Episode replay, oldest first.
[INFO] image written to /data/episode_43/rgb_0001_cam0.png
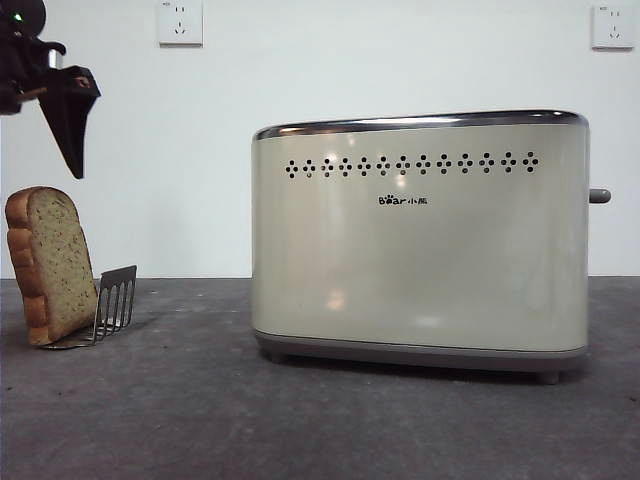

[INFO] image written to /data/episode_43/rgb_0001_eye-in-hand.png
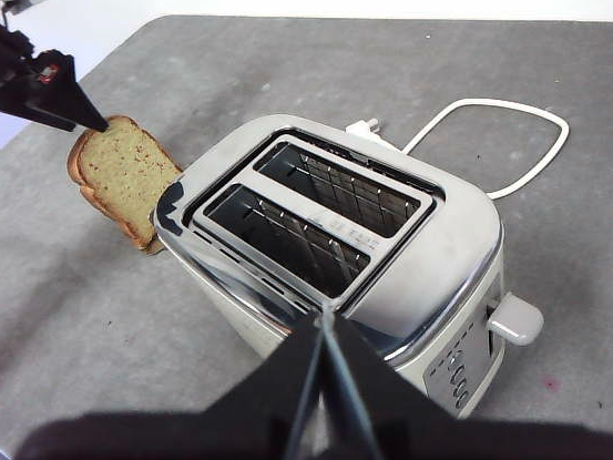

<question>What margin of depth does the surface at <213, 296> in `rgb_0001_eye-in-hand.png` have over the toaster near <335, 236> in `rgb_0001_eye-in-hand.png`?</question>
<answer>73 mm</answer>
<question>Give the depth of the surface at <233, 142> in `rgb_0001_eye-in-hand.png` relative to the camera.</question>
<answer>422 mm</answer>
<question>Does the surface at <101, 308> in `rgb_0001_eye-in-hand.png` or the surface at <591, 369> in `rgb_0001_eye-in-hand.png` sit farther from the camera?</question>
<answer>the surface at <101, 308> in `rgb_0001_eye-in-hand.png`</answer>
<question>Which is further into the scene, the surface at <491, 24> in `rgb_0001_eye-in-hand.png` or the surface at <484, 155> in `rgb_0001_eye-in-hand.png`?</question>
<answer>the surface at <491, 24> in `rgb_0001_eye-in-hand.png`</answer>
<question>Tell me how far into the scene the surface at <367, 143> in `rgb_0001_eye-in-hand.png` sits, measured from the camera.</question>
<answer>371 mm</answer>
